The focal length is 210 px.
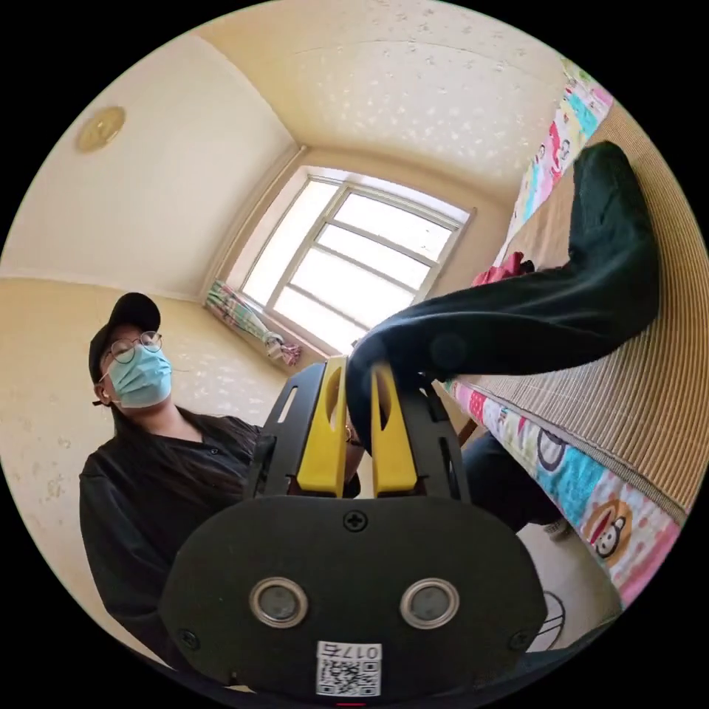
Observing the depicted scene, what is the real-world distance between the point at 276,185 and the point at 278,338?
1.78m

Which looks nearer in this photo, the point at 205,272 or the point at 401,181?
the point at 401,181

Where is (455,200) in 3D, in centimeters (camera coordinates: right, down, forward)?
(87.0, -139.1, 132.1)

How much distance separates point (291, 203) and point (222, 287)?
49.63 inches

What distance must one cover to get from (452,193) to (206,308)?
2.76m

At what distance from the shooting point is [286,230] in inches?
78.16

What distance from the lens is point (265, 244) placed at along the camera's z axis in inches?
80.73

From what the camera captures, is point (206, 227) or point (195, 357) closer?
point (195, 357)

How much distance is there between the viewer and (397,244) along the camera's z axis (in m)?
1.67

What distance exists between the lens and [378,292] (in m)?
1.75

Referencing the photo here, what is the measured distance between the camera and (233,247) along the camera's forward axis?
73.69 inches

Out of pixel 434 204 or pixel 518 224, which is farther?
pixel 434 204

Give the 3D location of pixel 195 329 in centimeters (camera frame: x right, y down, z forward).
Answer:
(-139.2, -29.1, 148.7)

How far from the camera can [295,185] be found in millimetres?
1810

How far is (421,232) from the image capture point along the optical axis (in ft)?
5.40

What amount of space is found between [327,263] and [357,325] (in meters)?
0.70

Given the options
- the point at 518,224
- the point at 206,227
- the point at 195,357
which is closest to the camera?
the point at 518,224

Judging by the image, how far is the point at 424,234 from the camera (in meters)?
1.64

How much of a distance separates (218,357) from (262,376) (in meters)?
0.38

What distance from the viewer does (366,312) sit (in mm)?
1786

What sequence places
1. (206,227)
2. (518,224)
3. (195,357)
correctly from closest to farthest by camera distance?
(518,224) < (195,357) < (206,227)

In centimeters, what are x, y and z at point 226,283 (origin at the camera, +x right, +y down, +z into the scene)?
(-141.8, -88.5, 194.4)

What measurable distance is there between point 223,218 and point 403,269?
6.581 feet
